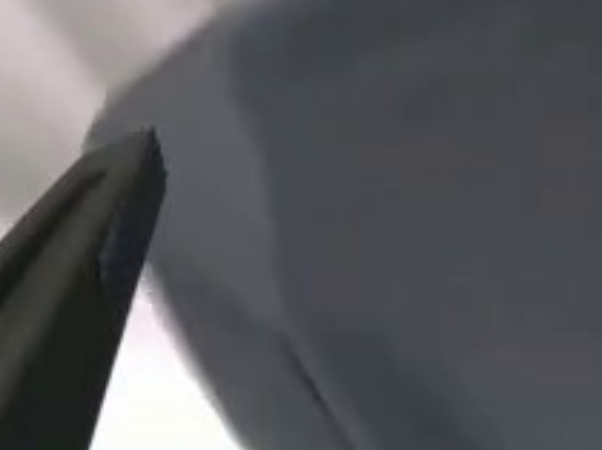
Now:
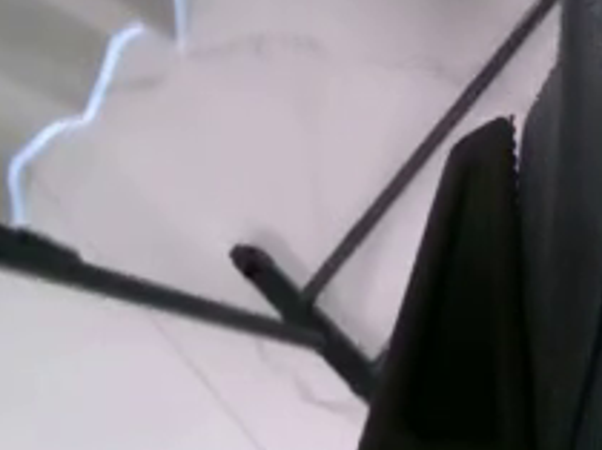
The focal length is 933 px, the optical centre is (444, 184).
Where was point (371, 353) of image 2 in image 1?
out of view
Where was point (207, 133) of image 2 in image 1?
[127, 405]
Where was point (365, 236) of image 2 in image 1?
out of view
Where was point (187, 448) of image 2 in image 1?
out of view
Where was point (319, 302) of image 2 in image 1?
out of view
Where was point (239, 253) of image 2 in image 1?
out of view
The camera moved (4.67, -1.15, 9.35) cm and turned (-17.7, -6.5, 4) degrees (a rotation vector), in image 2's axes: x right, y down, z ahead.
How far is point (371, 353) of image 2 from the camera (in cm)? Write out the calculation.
Match in image 1: out of view, so can't triangulate
Estimated depth ≈ 115.7 cm
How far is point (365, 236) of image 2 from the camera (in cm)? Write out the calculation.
Match in image 1: out of view, so can't triangulate
Estimated depth ≈ 120.7 cm
